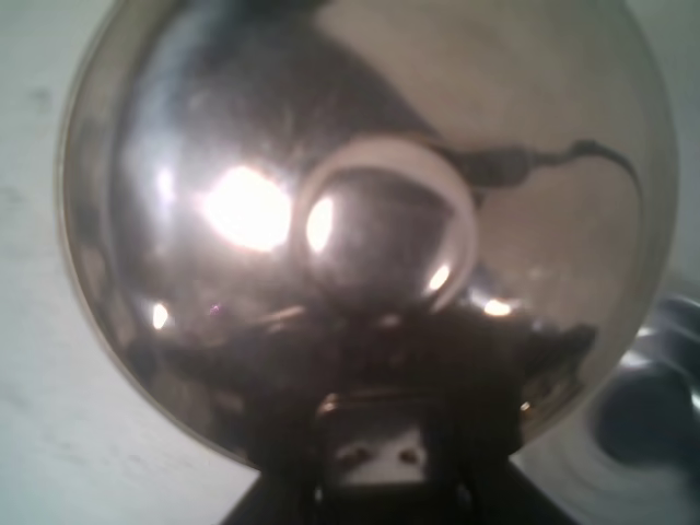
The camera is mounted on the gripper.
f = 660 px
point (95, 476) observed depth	26 cm
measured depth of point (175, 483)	26 cm
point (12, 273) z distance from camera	27 cm
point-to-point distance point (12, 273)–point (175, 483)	10 cm
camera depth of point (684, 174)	26 cm
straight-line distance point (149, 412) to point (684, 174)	23 cm
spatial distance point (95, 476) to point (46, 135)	14 cm
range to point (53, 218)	27 cm
